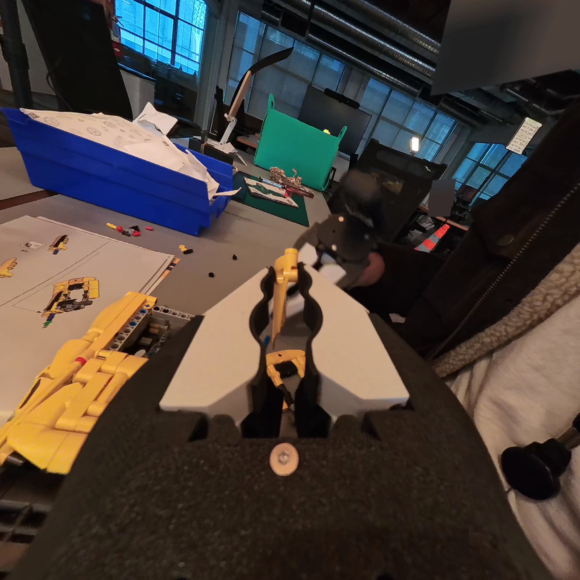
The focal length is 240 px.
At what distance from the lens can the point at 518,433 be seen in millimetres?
199

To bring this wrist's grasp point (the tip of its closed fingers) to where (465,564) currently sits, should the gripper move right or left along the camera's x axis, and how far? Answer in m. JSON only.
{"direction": "right", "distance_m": 0.027}

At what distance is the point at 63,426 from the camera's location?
0.114 meters

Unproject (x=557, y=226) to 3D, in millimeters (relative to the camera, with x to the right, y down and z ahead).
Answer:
(221, -53, 202)

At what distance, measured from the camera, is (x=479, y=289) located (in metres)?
0.253

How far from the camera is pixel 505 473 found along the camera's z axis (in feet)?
0.631

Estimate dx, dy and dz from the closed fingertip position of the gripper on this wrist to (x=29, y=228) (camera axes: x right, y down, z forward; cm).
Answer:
(-33.1, -6.4, 15.7)

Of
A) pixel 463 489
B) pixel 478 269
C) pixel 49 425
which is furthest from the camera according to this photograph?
pixel 478 269

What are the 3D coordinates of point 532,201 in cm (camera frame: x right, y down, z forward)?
(22.4, -8.2, 22.5)

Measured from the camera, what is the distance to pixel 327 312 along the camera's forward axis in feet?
0.315

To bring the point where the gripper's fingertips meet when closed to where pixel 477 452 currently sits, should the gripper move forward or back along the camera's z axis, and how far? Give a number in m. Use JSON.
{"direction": "back", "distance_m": 0.098}

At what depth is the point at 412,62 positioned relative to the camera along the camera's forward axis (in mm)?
4357

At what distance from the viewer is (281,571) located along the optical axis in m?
0.037

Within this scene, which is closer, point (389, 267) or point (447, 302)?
point (447, 302)

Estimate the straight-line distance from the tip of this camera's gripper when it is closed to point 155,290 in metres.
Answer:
0.222

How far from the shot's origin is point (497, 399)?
0.709 ft

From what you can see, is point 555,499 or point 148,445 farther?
point 555,499

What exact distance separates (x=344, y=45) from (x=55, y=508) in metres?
6.980

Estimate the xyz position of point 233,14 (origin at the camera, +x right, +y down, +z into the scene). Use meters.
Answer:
(-1.135, -5.555, 4.904)

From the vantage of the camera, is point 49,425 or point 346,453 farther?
point 49,425

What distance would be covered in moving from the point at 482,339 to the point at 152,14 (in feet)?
24.181

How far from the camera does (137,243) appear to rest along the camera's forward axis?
0.367 meters

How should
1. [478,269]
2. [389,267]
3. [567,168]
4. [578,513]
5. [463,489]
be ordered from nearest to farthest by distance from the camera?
[463,489] < [578,513] < [567,168] < [478,269] < [389,267]

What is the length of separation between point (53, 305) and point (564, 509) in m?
0.439

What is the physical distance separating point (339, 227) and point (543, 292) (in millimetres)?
198

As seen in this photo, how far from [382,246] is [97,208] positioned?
0.469m

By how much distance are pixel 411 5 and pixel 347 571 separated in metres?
5.808
